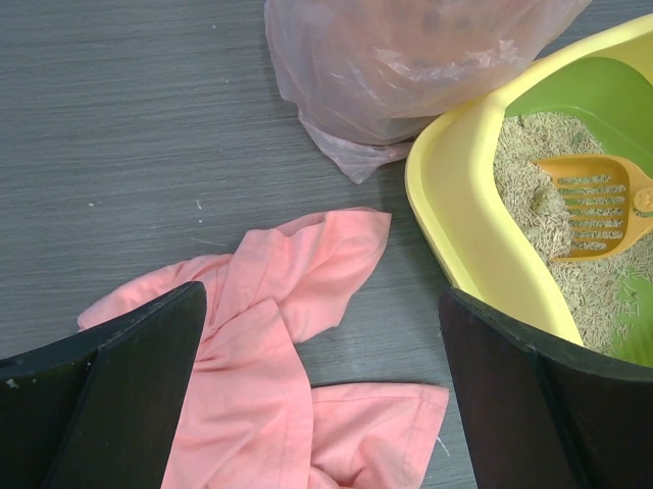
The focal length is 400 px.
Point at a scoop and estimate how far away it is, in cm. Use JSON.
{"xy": [604, 188], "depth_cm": 37.3}
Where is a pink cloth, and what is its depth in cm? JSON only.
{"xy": [255, 428], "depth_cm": 33.2}
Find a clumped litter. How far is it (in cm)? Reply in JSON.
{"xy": [599, 295], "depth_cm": 40.3}
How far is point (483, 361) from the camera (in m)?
0.108
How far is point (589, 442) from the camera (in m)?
0.066
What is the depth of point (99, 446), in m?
0.080
